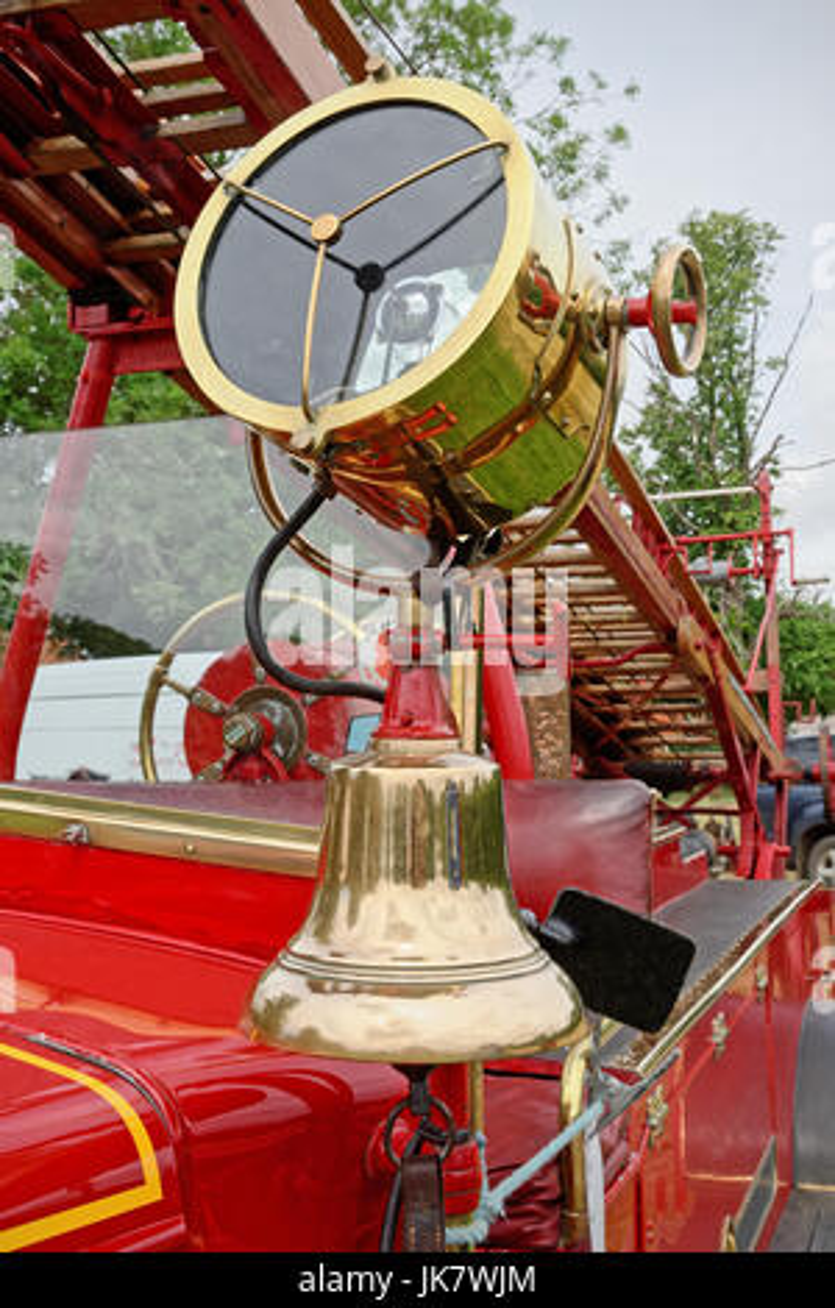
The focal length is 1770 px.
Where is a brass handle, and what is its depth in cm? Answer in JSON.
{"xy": [666, 310], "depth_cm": 137.1}
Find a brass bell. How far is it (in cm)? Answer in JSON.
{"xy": [416, 925], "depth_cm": 127.4}
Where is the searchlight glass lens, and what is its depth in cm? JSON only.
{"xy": [363, 265], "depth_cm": 135.6}
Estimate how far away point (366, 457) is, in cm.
133.7
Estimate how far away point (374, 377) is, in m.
1.327
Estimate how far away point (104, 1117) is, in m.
1.309
